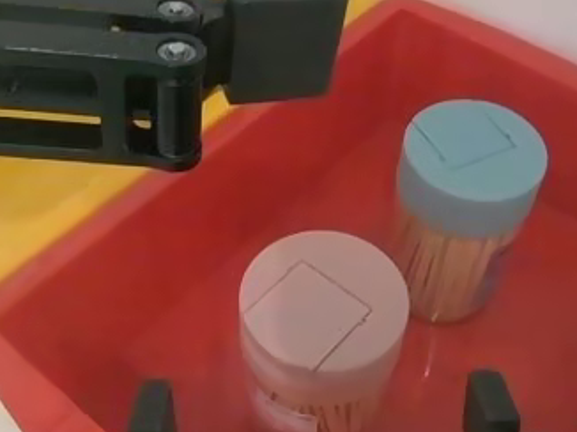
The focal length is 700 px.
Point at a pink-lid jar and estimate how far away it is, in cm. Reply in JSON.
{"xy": [324, 298], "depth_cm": 20.3}
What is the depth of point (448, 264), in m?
0.258
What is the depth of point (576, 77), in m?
0.289
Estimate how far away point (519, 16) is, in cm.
30.7
